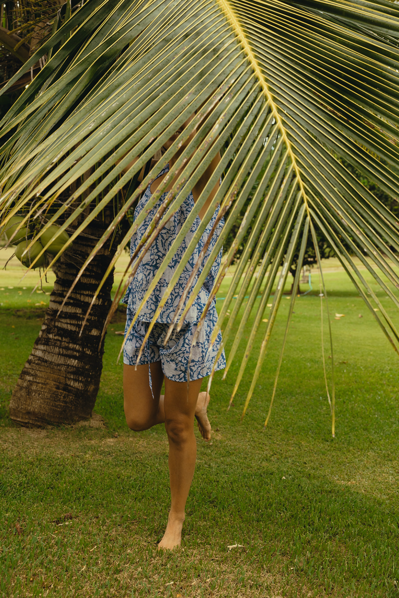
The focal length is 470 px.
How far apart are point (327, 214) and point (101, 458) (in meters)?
2.82

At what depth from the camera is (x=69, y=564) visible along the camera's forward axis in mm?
2107

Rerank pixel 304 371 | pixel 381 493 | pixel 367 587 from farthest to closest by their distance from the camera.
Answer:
pixel 304 371 → pixel 381 493 → pixel 367 587

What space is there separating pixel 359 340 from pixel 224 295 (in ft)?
26.2

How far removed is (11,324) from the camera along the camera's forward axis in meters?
8.91

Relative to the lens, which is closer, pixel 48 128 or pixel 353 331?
pixel 48 128

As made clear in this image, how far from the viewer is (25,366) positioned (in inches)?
153

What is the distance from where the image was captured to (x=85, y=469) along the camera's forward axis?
3184 millimetres

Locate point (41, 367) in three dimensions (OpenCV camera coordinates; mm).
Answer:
(-1275, 547, 3824)

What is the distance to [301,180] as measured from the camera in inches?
45.6

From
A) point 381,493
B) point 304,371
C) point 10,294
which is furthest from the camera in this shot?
point 10,294

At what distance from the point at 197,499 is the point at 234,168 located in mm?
2316

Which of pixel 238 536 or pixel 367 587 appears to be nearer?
pixel 367 587

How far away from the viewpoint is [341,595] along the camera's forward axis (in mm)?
2043

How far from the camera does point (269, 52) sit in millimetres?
1320

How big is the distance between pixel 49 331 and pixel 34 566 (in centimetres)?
208

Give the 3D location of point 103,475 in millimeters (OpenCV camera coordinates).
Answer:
(-624, 1155, 3105)

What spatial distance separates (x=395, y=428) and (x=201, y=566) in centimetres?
274

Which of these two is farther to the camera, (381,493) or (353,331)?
(353,331)

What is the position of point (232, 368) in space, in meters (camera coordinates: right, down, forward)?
(0.44, 0.92, 6.29)

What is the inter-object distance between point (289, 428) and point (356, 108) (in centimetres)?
349

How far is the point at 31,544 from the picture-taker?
2229 mm

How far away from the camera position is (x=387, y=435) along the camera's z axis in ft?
13.6
